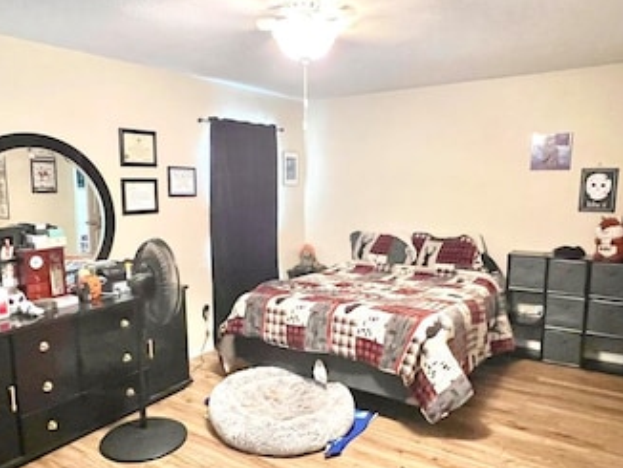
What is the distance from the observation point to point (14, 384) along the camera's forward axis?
7.93ft

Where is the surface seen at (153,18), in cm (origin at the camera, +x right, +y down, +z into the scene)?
(-80, -108, 254)

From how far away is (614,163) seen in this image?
3980mm

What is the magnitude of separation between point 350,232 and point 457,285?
5.16 ft

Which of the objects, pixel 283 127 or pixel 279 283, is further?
pixel 283 127

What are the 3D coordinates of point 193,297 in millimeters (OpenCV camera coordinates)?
(-971, 525, 4066)

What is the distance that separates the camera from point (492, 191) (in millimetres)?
4448

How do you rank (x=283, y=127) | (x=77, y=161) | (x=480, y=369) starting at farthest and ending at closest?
(x=283, y=127) > (x=480, y=369) > (x=77, y=161)

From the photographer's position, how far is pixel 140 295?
282cm

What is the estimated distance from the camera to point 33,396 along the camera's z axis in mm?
2501

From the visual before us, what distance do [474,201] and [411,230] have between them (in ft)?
2.14

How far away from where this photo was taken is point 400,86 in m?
4.67

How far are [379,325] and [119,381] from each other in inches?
63.3

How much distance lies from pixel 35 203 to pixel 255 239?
2.03 meters

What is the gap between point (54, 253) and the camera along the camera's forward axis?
9.27 feet

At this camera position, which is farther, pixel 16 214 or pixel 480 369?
pixel 480 369

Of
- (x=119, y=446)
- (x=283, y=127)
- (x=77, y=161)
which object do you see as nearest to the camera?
(x=119, y=446)

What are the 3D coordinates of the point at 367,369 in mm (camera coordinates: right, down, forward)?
(339, 843, 3097)

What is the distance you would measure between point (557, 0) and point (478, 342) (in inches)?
81.9

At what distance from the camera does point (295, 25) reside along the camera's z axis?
207cm

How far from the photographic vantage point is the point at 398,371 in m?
2.87

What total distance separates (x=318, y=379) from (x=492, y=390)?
122 centimetres
